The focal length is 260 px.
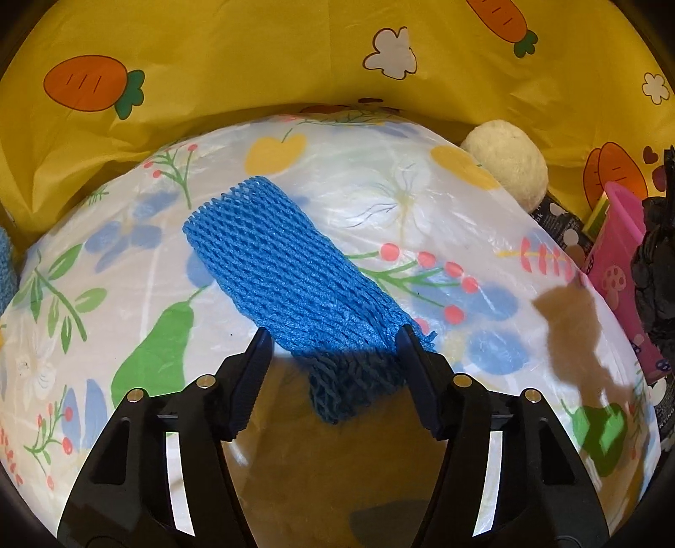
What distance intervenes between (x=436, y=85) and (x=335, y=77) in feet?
0.412

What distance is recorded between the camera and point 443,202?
17.8cm

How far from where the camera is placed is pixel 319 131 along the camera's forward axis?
23.0cm

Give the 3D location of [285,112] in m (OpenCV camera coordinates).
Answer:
(-0.057, -0.183, 0.258)

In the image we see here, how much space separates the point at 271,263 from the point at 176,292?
6.9cm

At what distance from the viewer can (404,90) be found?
232 millimetres

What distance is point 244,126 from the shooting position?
9.52 inches

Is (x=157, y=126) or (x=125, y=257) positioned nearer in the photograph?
(x=125, y=257)

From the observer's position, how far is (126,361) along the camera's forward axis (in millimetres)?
110

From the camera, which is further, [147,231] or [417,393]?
[147,231]

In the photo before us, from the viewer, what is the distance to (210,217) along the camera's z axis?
161mm

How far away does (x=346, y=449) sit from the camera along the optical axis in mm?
92

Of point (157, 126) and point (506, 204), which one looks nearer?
point (506, 204)

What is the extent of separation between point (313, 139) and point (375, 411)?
0.742 ft

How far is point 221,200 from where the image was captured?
16.7 centimetres

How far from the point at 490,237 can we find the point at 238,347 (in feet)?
0.586

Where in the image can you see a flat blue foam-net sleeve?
(279, 269)

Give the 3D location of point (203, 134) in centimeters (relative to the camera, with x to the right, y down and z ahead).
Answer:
(-14.8, -15.2, 23.6)
